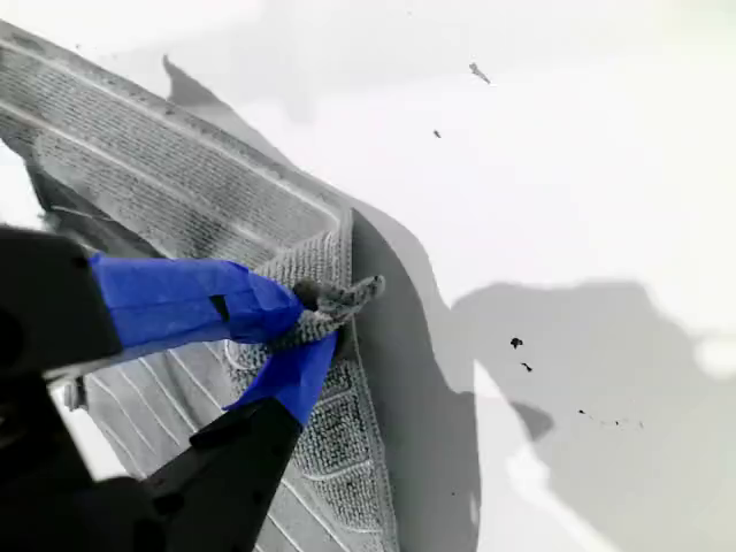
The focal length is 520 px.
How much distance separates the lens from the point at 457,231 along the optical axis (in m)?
0.154

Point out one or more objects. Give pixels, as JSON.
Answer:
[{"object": "towel", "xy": [174, 196]}]
